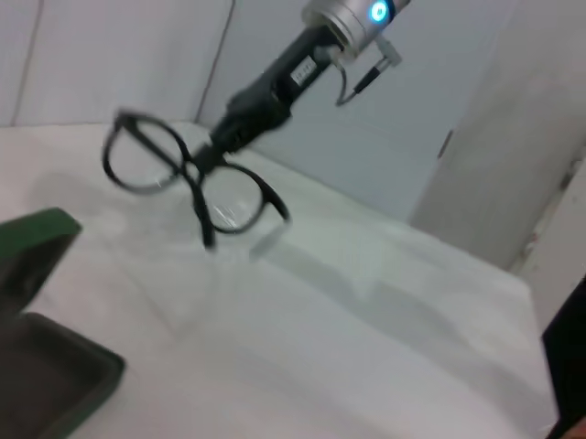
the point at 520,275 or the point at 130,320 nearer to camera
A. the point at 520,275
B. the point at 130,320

B

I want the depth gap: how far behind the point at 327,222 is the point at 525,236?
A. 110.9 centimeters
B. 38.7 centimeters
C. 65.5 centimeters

A

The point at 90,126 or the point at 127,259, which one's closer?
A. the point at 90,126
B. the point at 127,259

B

